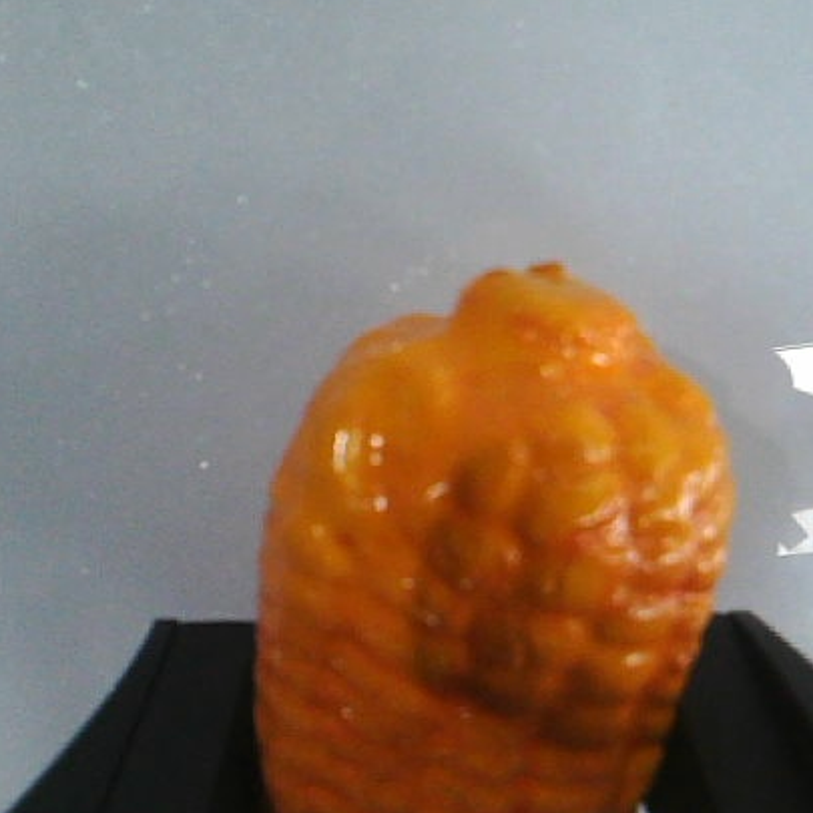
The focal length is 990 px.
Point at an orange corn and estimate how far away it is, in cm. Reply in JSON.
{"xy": [504, 500], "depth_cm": 8.0}
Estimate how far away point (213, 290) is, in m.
0.125
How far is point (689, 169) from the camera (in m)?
0.116
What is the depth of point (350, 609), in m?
0.084
